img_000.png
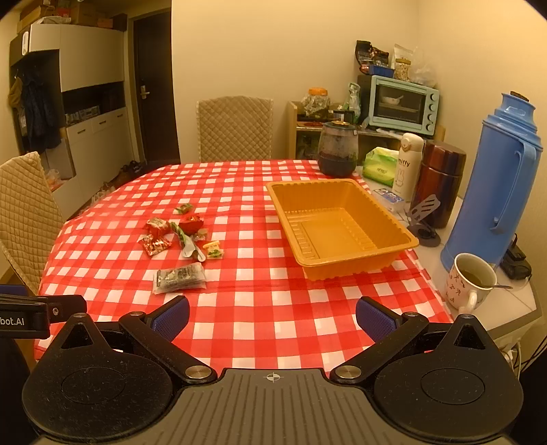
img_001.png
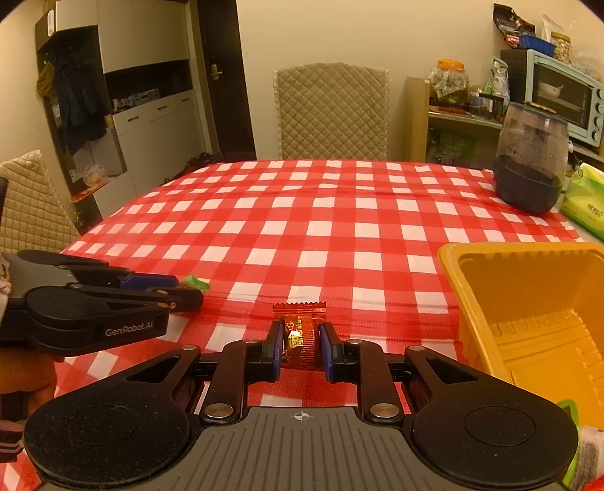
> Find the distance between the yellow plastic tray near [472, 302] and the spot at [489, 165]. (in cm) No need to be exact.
~131cm
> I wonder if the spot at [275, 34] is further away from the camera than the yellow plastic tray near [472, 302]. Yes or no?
yes
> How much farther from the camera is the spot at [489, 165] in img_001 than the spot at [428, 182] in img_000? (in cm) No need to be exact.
56cm
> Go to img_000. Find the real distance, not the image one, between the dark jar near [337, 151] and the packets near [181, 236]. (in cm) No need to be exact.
~51cm
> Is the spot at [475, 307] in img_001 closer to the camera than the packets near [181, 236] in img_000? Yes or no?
yes
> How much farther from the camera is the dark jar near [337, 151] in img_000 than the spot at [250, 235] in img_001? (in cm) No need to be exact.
38cm
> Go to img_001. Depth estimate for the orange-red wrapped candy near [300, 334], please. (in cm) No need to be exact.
~13cm
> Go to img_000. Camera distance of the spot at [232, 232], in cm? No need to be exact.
~51cm
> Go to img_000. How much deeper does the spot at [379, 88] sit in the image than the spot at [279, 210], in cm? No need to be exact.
~68cm
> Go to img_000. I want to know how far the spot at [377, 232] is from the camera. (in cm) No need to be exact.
~47cm
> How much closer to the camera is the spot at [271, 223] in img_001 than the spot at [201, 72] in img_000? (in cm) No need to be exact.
98cm
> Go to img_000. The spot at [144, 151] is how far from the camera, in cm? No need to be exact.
~308cm
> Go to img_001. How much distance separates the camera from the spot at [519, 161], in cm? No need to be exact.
~30cm
